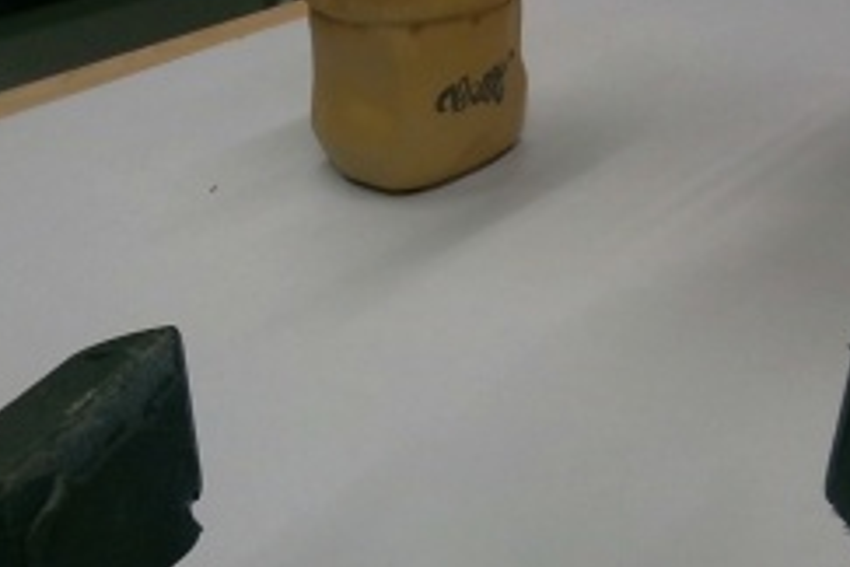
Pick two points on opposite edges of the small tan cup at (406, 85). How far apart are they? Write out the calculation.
True size ≈ 7.8 cm
Edge pixels: (316, 85), (526, 85)
Apparent size = 526 − 316 = 210 px
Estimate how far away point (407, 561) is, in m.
0.166
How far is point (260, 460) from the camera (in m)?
0.191
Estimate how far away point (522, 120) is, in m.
0.301
